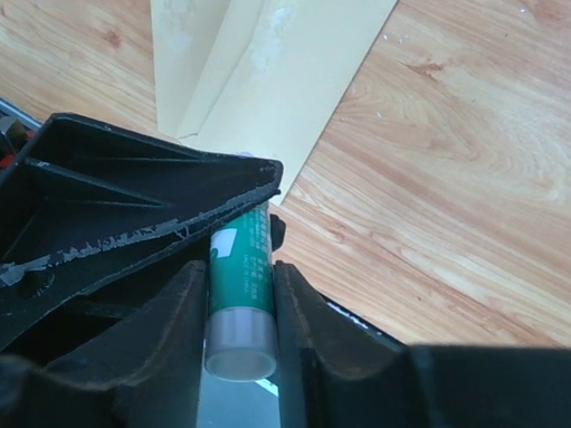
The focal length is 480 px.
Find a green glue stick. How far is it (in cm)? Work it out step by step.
Position in the image: (241, 264)
Opposite edges: (240, 217), (240, 381)
Size in pixels = 381 − 217 = 164 px
True size ≈ 4.8 cm
Distance from the camera = focal length × true size / size in pixels = 480 × 4.8 / 164 = 14.0 cm
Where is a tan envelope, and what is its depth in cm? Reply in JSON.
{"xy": [273, 35], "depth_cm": 36.2}
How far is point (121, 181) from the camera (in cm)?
15.7
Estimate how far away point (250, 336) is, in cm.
11.7
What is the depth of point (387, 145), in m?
0.358
